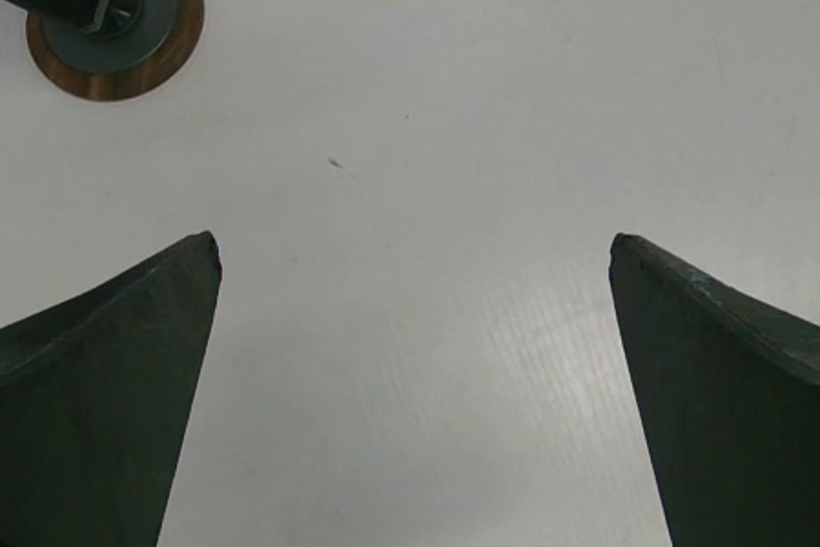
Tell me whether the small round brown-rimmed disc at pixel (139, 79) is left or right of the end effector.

To reach the small round brown-rimmed disc at pixel (139, 79), the hand has to go left.

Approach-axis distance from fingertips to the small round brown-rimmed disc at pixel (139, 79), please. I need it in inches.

The forward distance from the fingertips along the tool axis to the small round brown-rimmed disc at pixel (139, 79) is 7.2 inches.

